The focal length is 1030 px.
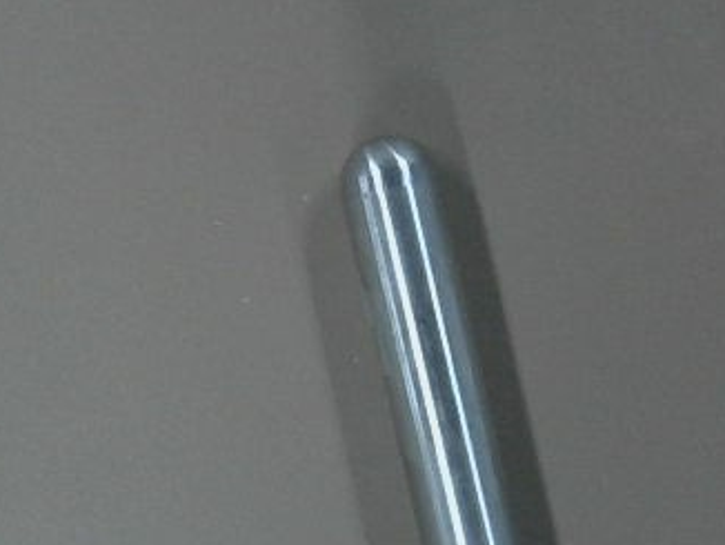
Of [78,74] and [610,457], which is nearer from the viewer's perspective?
[78,74]

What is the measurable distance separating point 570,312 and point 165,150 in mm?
113

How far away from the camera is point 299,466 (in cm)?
27.0

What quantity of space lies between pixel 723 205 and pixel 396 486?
4.45 inches

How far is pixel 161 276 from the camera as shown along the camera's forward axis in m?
0.262

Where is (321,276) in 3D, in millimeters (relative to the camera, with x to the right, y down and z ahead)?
(-11, 1, 268)

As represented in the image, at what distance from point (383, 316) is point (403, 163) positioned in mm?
38

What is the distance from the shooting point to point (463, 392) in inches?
10.10

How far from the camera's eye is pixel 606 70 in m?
0.273

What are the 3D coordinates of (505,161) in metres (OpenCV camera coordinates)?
(0.037, -0.029, 0.272)

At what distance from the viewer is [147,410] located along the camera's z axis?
0.264 meters

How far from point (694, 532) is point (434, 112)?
0.133 metres

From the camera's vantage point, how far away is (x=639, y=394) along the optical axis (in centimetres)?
28.0

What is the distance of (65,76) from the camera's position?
25.6 cm

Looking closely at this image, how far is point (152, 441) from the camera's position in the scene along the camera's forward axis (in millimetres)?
265

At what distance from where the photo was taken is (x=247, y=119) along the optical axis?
10.34 inches

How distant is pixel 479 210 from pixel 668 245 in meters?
0.051

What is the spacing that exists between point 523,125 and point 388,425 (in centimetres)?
8.6

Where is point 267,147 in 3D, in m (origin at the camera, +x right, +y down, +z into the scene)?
(-0.024, -0.032, 0.264)
